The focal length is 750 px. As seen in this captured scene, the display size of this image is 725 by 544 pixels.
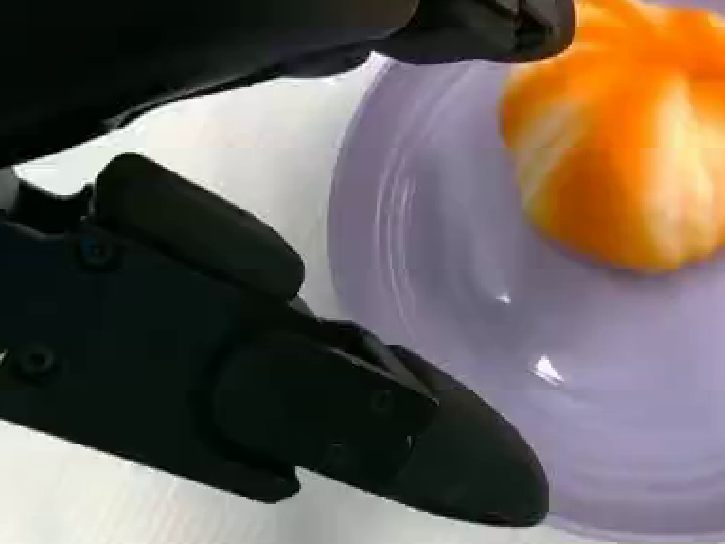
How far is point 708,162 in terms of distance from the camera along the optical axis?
207 mm

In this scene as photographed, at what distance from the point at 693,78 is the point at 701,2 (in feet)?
0.158

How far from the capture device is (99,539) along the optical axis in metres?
0.276

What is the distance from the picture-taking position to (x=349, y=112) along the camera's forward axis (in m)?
0.295

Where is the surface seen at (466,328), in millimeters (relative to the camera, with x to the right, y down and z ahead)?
(36, 19, 257)

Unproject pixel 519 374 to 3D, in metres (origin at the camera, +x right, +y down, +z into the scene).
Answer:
(0.052, 0.034, 0.249)

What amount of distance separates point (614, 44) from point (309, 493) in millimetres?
181

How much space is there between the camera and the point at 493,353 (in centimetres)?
25.2

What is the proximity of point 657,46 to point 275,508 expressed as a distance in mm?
200

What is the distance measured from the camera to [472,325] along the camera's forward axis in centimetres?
25.7

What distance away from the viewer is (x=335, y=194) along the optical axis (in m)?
0.261

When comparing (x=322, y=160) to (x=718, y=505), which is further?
(x=322, y=160)

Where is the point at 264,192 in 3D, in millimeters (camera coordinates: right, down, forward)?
(-38, -32, 295)

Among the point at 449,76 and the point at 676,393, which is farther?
the point at 449,76

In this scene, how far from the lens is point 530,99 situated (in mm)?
230

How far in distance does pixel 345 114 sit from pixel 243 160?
0.147 ft

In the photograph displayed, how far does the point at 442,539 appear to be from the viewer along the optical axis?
246 millimetres

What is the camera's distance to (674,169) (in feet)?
0.678

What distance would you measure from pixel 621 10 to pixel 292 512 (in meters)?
0.204

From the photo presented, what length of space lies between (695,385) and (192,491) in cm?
17.4

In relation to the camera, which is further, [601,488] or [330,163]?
[330,163]
